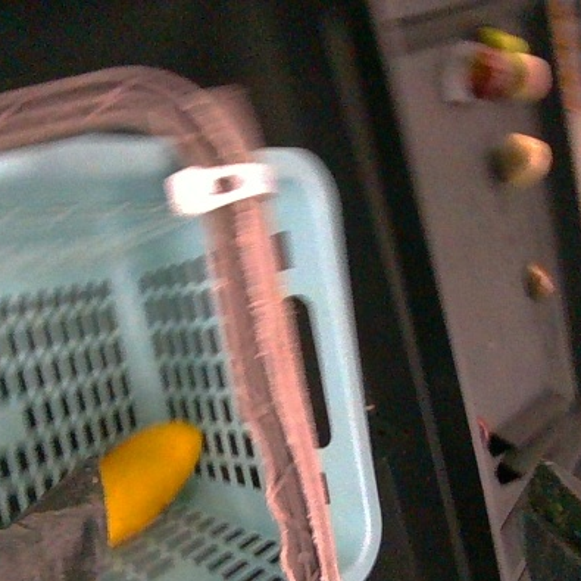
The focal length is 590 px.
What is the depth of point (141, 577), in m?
0.401
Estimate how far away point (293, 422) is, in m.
0.187
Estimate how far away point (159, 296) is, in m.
0.436
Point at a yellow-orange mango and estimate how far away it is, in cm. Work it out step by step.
Pixel: (147, 474)
Edge pixels: (115, 447), (170, 502)
Size in pixels = sqrt((170 - 115)^2 + (502 - 447)^2) = 78 px
Physical size: about 5.8 cm
Depth = focal length * physical size / size in pixels = 590 * 5.8 / 78 = 43.9 cm
